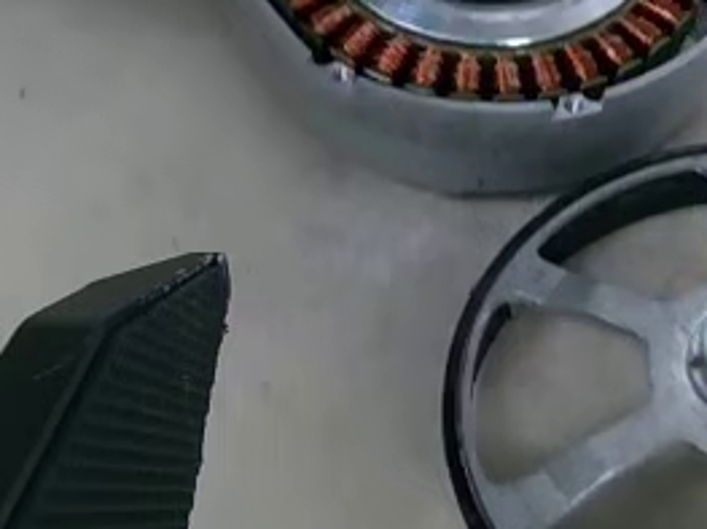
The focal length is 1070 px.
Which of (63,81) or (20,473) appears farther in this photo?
(63,81)

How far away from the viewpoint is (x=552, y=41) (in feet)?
0.528

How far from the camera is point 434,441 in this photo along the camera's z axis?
0.155 metres

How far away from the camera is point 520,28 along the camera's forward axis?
0.526 feet

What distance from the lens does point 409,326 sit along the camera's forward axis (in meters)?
0.163

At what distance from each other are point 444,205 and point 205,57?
0.162 feet

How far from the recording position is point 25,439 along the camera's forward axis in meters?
0.068

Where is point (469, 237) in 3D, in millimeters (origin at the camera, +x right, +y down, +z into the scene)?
(19, -4, 169)

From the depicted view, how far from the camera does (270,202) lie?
0.173 metres

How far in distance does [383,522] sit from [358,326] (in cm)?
2.9

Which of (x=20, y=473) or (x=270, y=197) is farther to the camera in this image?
(x=270, y=197)

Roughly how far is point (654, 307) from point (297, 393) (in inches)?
2.08

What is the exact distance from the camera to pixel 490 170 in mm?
168

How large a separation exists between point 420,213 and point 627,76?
0.039m

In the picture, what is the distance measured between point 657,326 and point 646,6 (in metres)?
0.054

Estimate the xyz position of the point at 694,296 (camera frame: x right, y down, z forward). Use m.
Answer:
(0.047, 0.004, 0.144)

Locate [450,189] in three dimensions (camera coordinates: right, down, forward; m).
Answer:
(0.016, -0.012, 0.171)

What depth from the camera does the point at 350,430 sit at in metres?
0.157

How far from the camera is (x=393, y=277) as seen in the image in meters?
0.167

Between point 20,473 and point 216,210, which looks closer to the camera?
point 20,473

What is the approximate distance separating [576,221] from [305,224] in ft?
0.140
